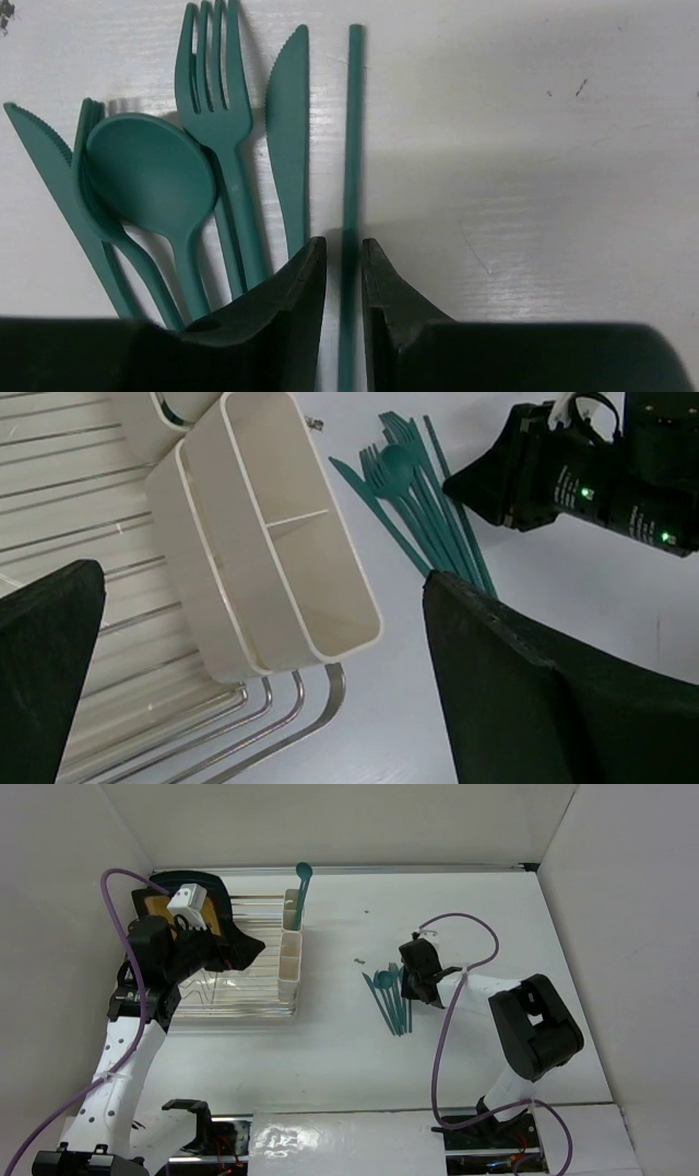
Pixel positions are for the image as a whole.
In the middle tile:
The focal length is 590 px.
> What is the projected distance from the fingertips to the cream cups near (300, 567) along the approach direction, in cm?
Approximately 8.6 cm
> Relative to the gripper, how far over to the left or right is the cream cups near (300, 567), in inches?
0.6 in to the right
